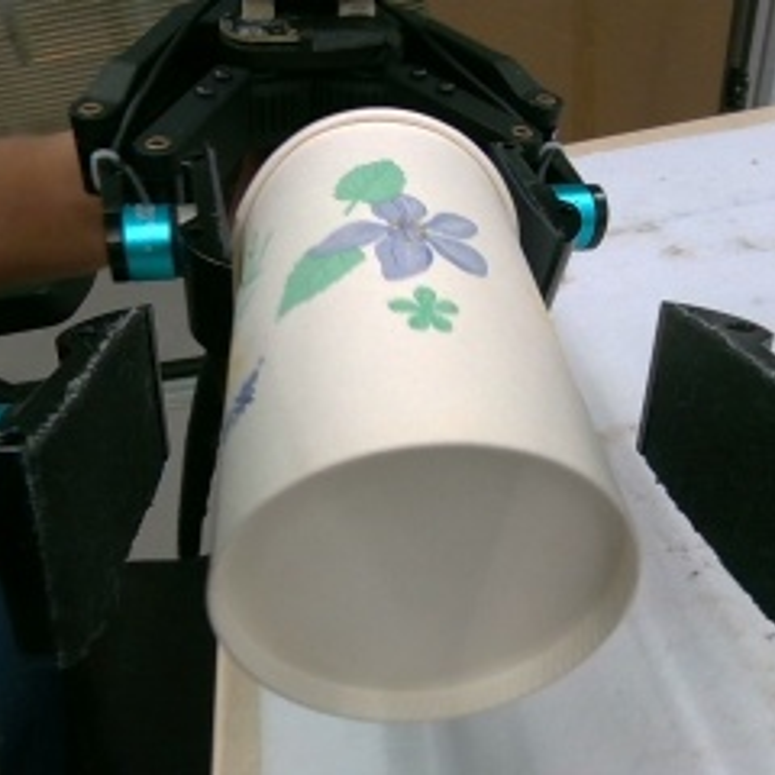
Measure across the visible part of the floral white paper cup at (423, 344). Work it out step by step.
Physical span ≈ 10.0 cm
Edge pixels: (423, 117), (423, 718)
Span in the image = 718 - 117 = 601 px
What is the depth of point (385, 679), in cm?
9.1
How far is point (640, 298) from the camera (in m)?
0.363
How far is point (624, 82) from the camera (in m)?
1.749
